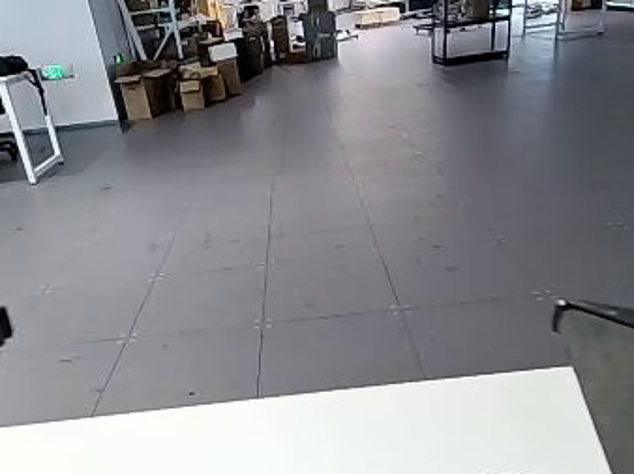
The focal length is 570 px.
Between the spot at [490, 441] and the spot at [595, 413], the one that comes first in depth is the spot at [595, 413].
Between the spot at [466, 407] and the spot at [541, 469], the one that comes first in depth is the spot at [541, 469].
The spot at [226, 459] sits 44 centimeters from the camera.
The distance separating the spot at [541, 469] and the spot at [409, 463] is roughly 9 centimeters.
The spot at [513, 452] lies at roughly 41 centimeters from the camera.
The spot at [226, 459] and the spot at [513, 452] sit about 22 centimeters from each other.
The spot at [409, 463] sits 41 centimeters from the camera.
